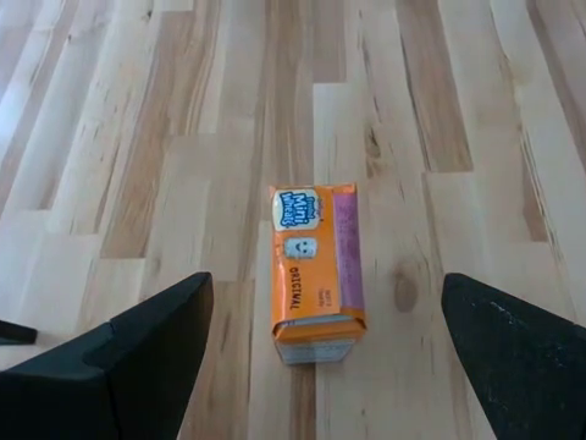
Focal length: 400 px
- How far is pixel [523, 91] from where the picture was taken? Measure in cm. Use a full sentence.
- The z-distance from the camera to pixel [523, 91] is 36.0 centimetres.
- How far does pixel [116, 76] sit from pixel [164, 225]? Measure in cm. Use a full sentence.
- Taking depth into account, pixel [164, 225] and pixel [116, 76] are 18.4 centimetres apart.
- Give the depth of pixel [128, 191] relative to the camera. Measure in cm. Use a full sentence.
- The camera is separated from pixel [128, 191] by 34.0 centimetres.
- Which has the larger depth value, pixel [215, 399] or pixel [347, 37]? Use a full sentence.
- In terms of distance to the camera, between pixel [215, 399] and pixel [347, 37] the larger belongs to pixel [347, 37].
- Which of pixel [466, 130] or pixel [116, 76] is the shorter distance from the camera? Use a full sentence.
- From the camera's viewpoint, the closer of pixel [466, 130] and pixel [116, 76] is pixel [466, 130].
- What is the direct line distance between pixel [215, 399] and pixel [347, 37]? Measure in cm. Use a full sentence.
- The Euclidean distance from pixel [215, 399] to pixel [347, 37] measures 35.4 centimetres.
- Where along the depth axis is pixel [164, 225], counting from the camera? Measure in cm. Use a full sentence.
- The depth of pixel [164, 225] is 32.3 centimetres.
